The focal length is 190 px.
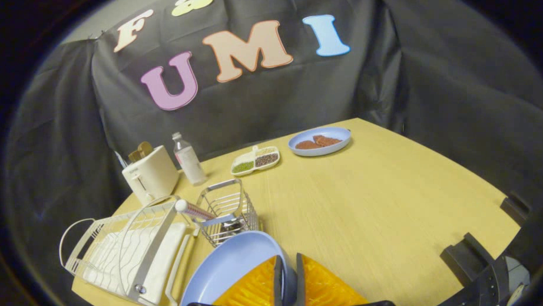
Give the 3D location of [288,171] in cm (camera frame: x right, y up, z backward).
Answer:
(4.7, -5.7, -52.2)

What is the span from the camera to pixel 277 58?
80.4 centimetres

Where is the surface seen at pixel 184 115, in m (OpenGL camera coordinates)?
(-0.445, 0.230, -0.901)

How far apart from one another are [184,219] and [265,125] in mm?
625

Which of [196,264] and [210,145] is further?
[210,145]

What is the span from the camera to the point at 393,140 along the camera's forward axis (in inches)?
21.49

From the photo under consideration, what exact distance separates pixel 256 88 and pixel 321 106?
0.32 meters

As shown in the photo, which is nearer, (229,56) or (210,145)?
(229,56)

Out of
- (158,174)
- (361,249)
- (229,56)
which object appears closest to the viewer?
(361,249)

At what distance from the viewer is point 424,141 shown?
81.0 centimetres

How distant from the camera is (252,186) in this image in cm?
49.6

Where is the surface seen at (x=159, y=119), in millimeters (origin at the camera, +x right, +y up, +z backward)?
(-600, 226, -905)

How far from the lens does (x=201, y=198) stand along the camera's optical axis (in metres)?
0.30

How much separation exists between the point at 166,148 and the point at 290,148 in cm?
73.2

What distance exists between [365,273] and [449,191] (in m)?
0.28

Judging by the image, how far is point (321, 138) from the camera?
0.65 m

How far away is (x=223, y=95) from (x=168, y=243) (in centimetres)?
75.6

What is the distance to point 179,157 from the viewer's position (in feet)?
1.88

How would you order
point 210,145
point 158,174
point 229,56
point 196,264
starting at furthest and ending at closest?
point 210,145, point 229,56, point 158,174, point 196,264

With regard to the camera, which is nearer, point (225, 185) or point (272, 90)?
point (225, 185)

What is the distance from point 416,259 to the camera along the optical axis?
171 mm

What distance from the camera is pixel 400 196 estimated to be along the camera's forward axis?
12.09 inches

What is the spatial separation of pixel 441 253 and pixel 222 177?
0.61 m
